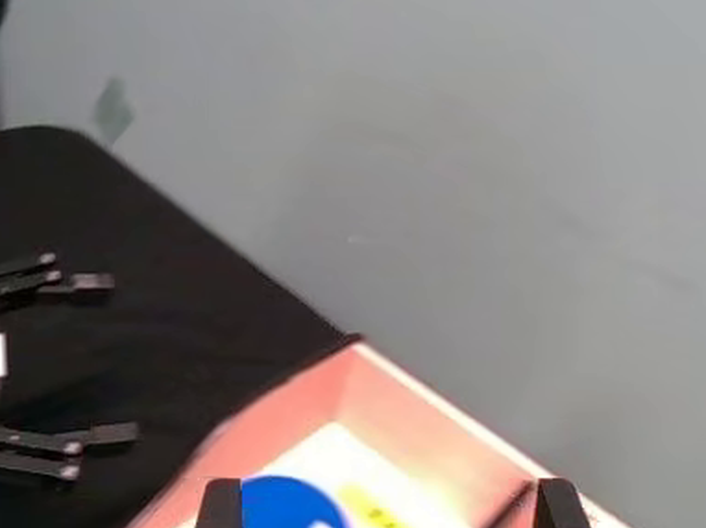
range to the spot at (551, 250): 18 in
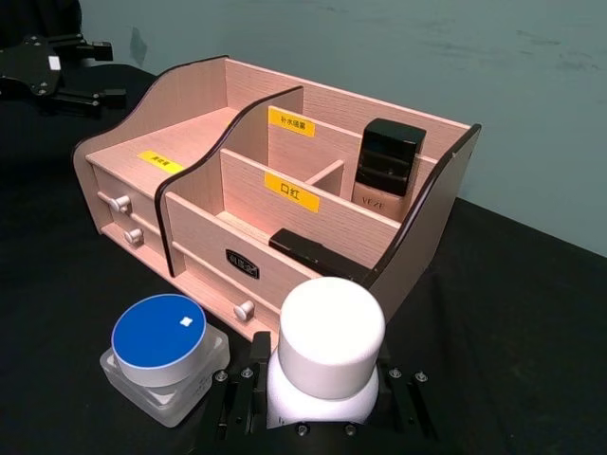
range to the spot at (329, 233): 10 in
